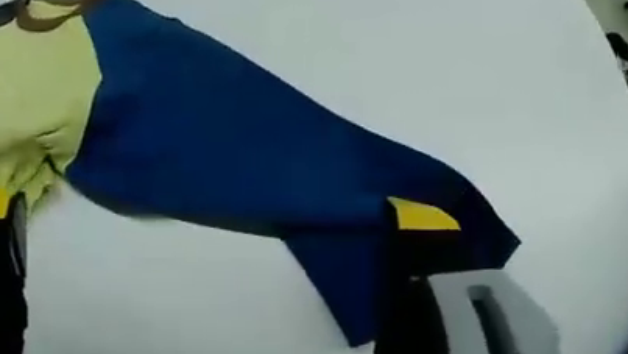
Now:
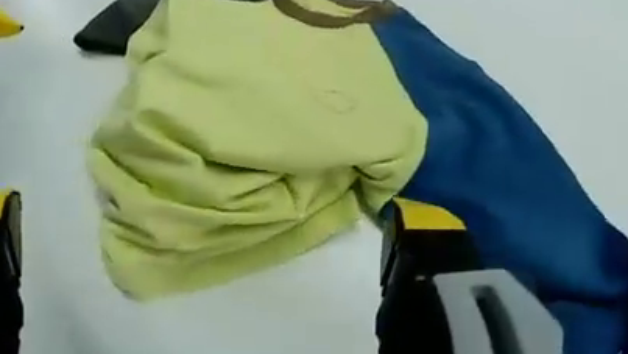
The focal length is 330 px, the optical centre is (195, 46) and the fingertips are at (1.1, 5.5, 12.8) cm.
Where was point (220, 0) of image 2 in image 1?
out of view
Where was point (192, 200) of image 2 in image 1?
out of view
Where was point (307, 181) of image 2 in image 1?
[5, 161]
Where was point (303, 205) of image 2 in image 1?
[2, 180]
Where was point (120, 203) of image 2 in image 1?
out of view
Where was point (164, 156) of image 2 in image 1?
out of view
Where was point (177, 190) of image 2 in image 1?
out of view
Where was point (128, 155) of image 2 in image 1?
out of view
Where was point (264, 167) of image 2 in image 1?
out of view
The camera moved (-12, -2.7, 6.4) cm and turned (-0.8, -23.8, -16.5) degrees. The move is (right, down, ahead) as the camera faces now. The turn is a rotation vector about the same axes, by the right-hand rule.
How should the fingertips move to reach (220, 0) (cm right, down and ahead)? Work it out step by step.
Same point in image 1: out of view, so can't triangulate
Estimated depth: about 34.9 cm
Right of the camera = (x - centre x) * depth / focal length = (220 - 195) * 34.9 / 330 = 2.6 cm
Down from the camera = (y - centre y) * depth / focal length = (0 - 46) * 34.9 / 330 = -4.9 cm
From the fingertips = (right, down, depth) - fingertips = (2.6, -4.9, 34.9) - (1.1, 5.5, 12.8) = (1.5, -10.4, 22.1) cm
Between the fingers? no
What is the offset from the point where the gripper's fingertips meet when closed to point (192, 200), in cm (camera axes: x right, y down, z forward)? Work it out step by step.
Same point in image 1: out of view, so can't triangulate
Estimated depth: about 15.5 cm
Right of the camera: about -0.2 cm
Down from the camera: about 7.8 cm
From the fingertips = (right, down, depth) - fingertips = (-0.2, 7.8, 15.5) - (1.1, 5.5, 12.8) = (-1.3, 2.3, 2.7) cm
Between the fingers? no
